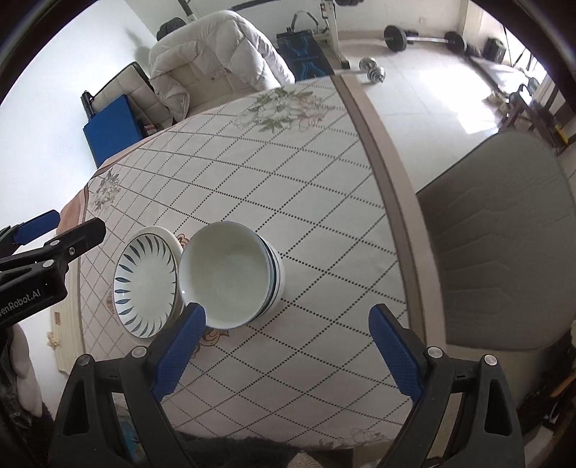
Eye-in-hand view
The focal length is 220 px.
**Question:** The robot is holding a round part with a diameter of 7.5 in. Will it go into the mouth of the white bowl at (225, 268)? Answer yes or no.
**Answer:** No

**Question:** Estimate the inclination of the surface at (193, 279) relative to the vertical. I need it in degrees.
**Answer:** 18

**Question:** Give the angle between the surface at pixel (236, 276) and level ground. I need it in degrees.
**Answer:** 15

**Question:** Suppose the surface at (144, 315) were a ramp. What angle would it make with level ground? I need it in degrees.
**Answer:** 13

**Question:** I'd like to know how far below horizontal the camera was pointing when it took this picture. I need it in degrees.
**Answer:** 70

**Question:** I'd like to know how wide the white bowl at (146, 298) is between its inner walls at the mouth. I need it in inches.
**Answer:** 6.9

